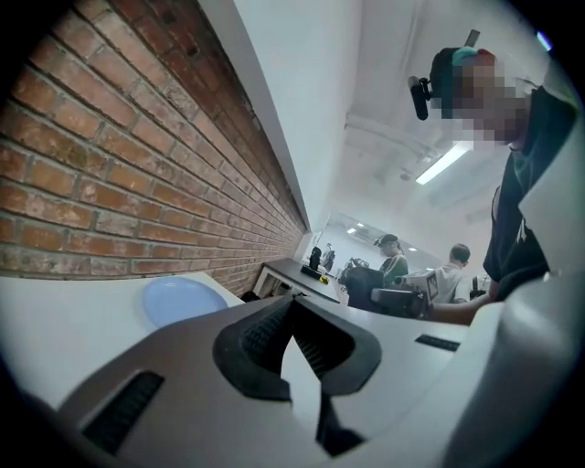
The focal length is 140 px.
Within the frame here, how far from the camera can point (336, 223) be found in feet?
12.630

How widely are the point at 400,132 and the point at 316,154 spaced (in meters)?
1.388

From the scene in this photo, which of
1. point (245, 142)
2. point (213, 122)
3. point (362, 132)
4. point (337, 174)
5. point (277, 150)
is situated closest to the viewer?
point (213, 122)

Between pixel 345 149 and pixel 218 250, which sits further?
pixel 345 149

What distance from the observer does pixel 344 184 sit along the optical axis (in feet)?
10.416

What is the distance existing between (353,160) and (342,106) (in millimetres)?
1716

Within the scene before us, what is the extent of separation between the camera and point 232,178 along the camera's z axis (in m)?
0.541

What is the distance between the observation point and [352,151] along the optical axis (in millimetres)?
2370

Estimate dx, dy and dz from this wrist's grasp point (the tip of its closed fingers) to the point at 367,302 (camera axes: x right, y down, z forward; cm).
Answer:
(12.9, 7.4, 10.3)

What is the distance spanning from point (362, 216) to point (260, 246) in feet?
9.163

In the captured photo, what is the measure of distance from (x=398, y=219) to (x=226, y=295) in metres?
3.673

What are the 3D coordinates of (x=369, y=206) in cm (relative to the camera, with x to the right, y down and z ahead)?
(187.0, -58.6, 301.6)

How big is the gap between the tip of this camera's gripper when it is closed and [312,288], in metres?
1.267

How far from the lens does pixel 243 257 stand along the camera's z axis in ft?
2.993

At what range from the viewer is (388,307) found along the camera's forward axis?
19.5cm

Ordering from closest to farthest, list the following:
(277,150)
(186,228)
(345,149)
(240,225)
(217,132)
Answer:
(217,132), (186,228), (277,150), (240,225), (345,149)

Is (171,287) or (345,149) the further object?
(345,149)

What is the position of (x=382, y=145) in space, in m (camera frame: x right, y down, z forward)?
(1.537, -1.429, 1.869)

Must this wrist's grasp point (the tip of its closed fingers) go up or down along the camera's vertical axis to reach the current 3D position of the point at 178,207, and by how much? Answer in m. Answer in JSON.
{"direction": "up", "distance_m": 0.128}

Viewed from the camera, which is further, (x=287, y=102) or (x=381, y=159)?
(x=381, y=159)

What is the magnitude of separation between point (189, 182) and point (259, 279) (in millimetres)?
1184

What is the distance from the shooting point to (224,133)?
15.62 inches

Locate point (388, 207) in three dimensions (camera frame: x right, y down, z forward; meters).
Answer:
(2.322, -0.563, 2.874)

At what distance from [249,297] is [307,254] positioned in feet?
8.002

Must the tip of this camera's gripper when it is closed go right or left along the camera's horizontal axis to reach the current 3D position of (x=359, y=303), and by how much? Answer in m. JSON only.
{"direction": "right", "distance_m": 0.117}

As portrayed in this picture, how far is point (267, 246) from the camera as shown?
4.143ft

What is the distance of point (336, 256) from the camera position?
385.6cm
